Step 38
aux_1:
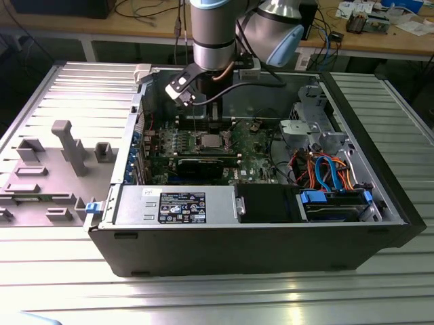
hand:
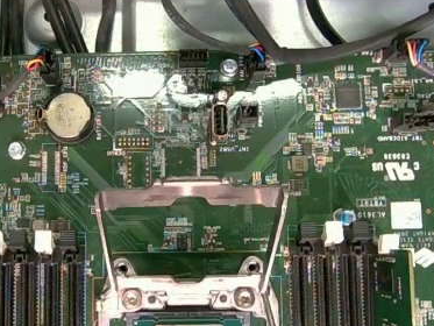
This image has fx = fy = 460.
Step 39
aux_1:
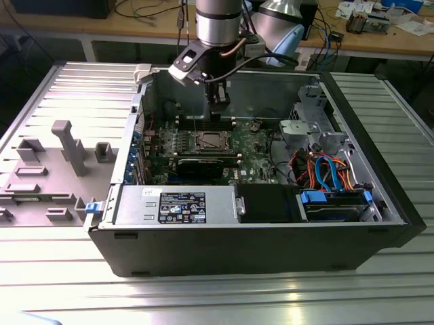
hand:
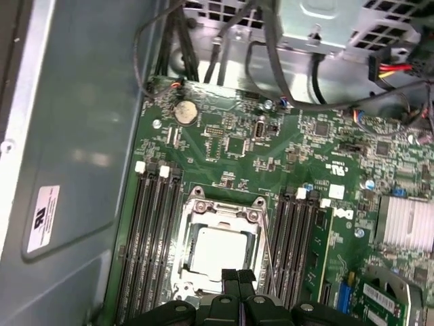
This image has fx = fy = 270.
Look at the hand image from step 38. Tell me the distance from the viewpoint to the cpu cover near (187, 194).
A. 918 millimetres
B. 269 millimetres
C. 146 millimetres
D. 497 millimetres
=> C
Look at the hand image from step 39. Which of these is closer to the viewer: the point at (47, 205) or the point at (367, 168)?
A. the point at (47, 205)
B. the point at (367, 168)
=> A
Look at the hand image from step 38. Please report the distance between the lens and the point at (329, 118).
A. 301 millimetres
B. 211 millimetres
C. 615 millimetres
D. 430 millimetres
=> B
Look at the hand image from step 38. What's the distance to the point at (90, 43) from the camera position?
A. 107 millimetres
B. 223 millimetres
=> B
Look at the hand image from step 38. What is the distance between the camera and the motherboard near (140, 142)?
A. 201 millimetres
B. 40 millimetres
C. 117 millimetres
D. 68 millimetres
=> A
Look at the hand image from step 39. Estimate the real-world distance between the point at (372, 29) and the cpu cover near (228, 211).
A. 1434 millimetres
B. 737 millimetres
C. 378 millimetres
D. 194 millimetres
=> D
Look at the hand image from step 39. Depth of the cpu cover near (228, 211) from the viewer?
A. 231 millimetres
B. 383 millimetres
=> A
